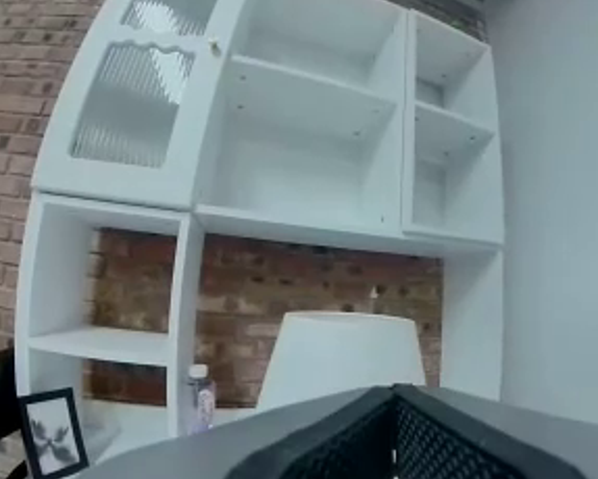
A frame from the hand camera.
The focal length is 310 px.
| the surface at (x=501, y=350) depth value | 63.3 cm. |
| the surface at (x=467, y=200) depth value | 78.2 cm. |
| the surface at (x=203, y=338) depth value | 81.1 cm. |
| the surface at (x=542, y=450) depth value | 5.0 cm. |
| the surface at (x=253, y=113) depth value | 79.5 cm. |
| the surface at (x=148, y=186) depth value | 52.5 cm. |
